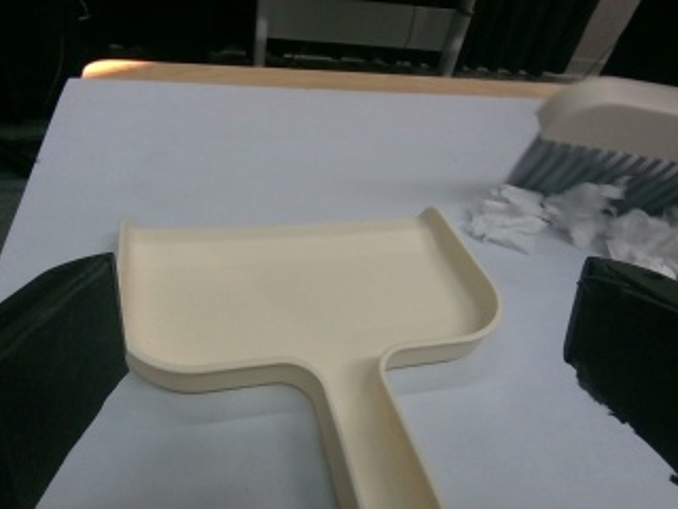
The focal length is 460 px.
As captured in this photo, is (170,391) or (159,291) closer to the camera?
(170,391)

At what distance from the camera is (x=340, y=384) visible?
191 mm

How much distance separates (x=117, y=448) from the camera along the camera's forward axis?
155 mm

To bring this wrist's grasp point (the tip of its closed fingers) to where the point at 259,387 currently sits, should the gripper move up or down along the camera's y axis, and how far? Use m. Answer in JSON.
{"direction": "down", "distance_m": 0.047}

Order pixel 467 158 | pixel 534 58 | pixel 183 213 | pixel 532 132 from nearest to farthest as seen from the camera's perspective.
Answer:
pixel 183 213, pixel 467 158, pixel 532 132, pixel 534 58

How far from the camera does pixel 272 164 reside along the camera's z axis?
1.010ft

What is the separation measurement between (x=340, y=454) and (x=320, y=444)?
1.4cm

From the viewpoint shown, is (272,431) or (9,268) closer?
(272,431)

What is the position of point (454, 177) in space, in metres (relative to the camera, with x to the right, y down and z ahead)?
(0.082, -0.056, 0.339)

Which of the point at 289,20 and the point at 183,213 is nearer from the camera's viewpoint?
the point at 183,213

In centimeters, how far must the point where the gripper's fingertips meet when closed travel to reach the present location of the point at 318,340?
9.8

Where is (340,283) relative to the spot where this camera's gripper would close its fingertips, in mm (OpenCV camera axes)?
(-1, 8, 122)

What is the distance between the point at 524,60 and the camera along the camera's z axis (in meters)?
2.326

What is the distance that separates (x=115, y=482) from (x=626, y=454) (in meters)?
0.196

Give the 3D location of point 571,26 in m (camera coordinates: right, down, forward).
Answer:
(1.087, -1.074, 2.249)

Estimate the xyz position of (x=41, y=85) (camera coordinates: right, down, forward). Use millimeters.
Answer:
(-809, -459, 1172)

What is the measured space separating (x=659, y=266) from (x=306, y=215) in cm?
21.0

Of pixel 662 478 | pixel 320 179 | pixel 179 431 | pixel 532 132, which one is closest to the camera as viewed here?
pixel 179 431

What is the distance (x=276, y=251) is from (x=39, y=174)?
152 mm

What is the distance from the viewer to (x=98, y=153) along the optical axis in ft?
0.924

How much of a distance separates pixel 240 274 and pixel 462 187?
179 mm

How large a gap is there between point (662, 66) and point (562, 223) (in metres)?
1.287

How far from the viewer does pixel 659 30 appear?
1.296 metres

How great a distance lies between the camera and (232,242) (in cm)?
24.2

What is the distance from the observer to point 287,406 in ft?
0.592

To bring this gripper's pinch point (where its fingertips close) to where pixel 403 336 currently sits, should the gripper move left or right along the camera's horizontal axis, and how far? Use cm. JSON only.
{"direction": "right", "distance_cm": 2.9}

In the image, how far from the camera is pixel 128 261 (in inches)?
8.40
